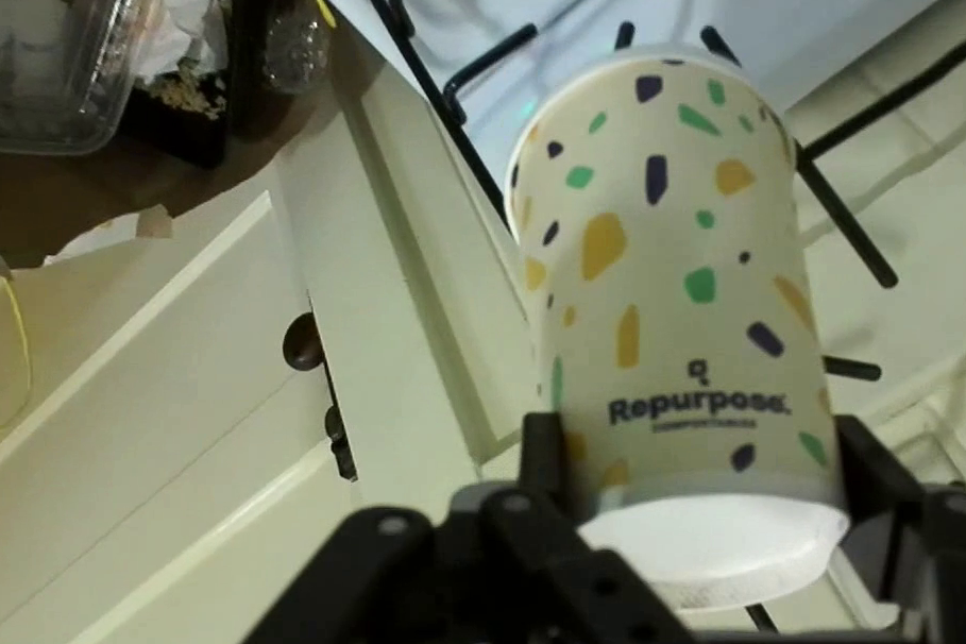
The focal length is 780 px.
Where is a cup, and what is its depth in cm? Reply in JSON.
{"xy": [676, 278], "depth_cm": 16.0}
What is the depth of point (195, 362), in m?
0.970
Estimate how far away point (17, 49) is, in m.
0.559
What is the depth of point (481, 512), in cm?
12.1
